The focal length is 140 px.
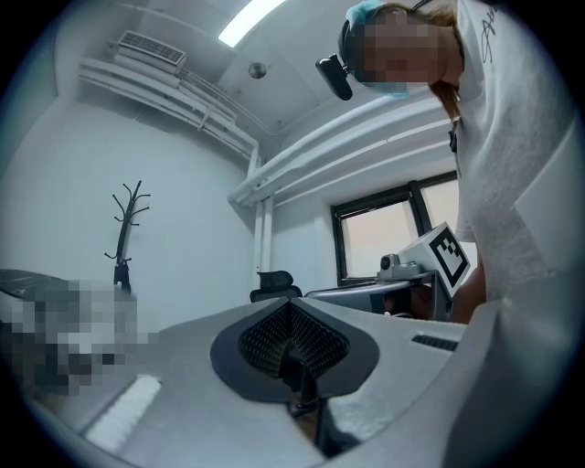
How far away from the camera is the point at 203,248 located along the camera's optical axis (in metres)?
1.453

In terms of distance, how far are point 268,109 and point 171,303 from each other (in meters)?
2.859

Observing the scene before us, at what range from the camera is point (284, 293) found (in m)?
1.071

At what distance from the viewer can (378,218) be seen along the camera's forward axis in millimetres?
1325

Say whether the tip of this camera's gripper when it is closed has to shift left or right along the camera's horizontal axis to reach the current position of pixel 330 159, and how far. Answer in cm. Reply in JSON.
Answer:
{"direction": "right", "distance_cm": 36.0}

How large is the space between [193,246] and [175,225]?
0.308 m

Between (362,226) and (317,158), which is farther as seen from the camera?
(362,226)

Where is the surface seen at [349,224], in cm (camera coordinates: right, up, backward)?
(69.4, 5.6, -154.1)

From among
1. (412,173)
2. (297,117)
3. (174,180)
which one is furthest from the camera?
(297,117)

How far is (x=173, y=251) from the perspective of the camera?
3.889 ft

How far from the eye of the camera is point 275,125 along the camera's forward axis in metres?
2.026

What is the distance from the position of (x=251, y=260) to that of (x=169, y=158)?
5.723 feet

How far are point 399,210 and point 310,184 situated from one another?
1026 mm

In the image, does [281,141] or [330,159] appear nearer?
[330,159]

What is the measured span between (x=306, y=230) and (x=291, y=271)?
0.503 metres

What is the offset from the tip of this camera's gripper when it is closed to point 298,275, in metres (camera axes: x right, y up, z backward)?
(0.081, -0.455, -1.351)

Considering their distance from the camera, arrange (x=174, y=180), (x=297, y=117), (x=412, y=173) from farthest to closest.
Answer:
(x=297, y=117) > (x=174, y=180) > (x=412, y=173)

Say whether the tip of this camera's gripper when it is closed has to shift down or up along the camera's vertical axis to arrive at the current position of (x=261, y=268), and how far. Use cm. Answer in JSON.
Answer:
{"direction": "down", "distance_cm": 39.2}

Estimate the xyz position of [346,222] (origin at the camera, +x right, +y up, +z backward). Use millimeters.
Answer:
(670, 78, -1566)

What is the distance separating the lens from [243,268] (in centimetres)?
180.0

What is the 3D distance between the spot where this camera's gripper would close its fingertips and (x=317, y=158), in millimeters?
1301

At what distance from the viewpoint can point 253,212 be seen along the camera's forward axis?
2166mm

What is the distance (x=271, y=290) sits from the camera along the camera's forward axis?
1013 mm

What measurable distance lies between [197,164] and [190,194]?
0.457 meters

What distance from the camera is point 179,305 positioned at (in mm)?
1100

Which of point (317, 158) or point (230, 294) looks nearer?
point (317, 158)

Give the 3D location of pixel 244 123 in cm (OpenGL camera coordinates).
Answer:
(-72.1, 166.5, -181.3)
